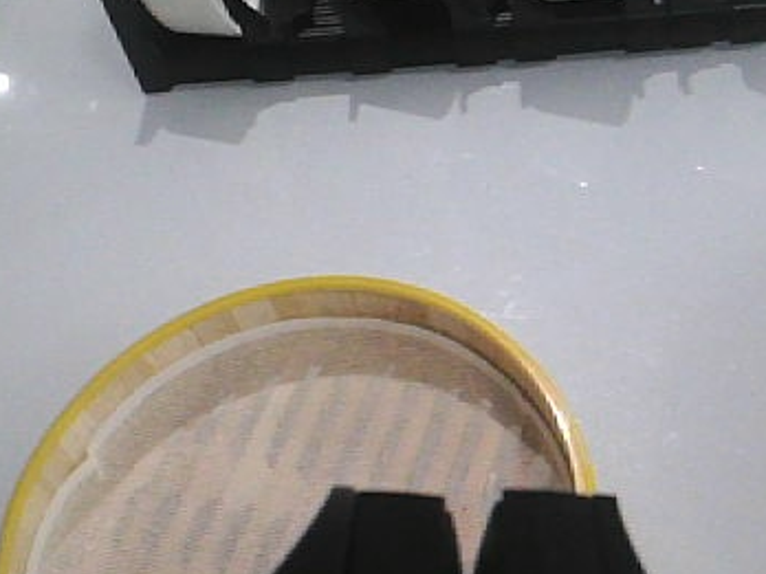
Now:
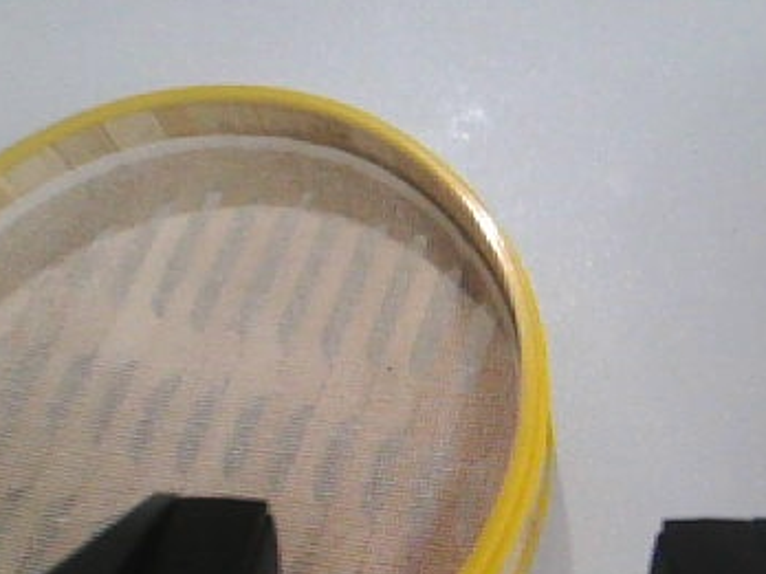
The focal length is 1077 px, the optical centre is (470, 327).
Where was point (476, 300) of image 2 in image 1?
[535, 450]
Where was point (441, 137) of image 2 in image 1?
[501, 317]
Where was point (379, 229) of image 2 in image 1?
[453, 393]
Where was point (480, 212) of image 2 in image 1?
[539, 376]
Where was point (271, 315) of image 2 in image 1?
[364, 466]
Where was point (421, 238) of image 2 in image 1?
[488, 400]
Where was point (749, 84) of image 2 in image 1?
[759, 271]
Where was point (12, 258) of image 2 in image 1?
[151, 421]
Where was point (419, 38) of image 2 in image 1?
[481, 237]
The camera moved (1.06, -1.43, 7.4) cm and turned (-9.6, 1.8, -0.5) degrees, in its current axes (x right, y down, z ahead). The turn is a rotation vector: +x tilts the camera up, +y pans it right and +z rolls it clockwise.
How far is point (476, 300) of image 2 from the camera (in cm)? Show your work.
In image 1: (535, 450)
Lens distortion: small
Without the rotation = (535, 450) rotated by (9.6, -1.8, 0.5) degrees = (500, 269)
Shift in y = 269 - 300 = -31 px
Pixels from centre = 269 - 327 = -58 px
Depth = (focal length · move down - pixels from centre · move ahead) / shift = (1077 · (-1.43) - (-58) · 7.4) / (-31) = (-1540.11 - (-429.2)) / (-31) = -1110.91 / (-31) = 35.8 cm
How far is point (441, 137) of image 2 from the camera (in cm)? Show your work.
In image 1: (501, 317)
Lens distortion: small
Without the rotation = (501, 317) rotated by (9.6, -1.8, 0.5) degrees = (468, 135)
Shift in x = 468 - 441 = 27 px
Pixels from centre = 468 - 470 = -2 px
Depth = (focal length · move right - pixels from centre · move ahead) / shift = (1077 · 1.06 - (-2) · 7.4) / 27 = (1141.62 - (-14.8)) / 27 = 1156.42 / 27 = 42.8 cm
